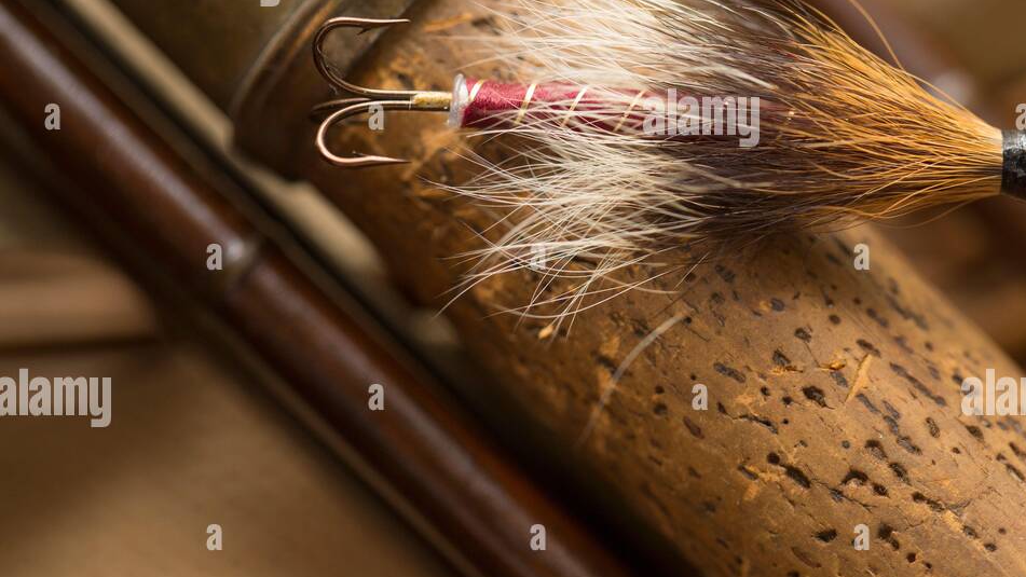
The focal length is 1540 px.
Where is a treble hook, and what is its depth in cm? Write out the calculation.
Location: (365, 94)
Edges: (340, 17), (387, 164)
Span in pixels = sqrt((387 - 340)**2 + (164 - 17)**2) = 154 px
Real span ~ 1.0 cm
Depth = focal length * real span / span in pixels = 1540 * 1.0 / 154 = 10.0 cm
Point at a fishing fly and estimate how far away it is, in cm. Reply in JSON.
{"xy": [683, 115], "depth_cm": 10.5}
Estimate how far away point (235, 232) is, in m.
0.122
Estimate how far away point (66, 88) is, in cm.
12.3
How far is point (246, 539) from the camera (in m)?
0.133
